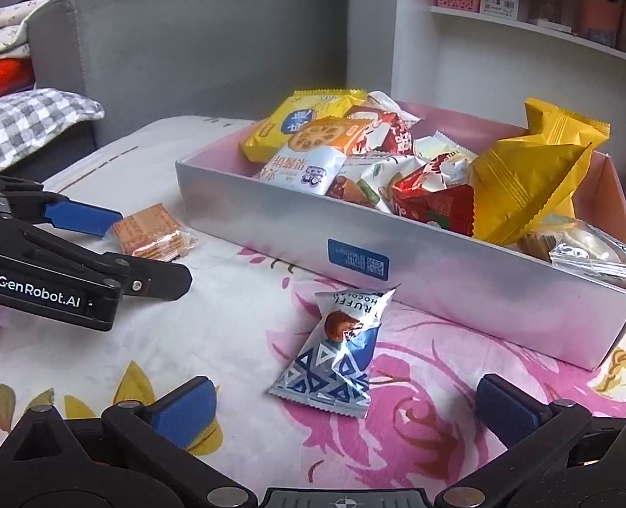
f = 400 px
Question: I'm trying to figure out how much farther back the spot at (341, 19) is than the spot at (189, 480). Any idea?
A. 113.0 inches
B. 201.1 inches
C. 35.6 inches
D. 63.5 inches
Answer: C.

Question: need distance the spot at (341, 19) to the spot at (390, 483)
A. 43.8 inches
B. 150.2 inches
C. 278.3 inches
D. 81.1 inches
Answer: A.

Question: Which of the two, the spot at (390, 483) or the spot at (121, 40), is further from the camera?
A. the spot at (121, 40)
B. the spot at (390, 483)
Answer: A.

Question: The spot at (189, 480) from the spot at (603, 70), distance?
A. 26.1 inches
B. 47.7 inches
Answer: B.

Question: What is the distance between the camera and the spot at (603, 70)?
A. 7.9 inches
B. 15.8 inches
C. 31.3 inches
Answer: C.

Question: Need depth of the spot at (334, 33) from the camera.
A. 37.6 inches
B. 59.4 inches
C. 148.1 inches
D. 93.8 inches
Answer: A.

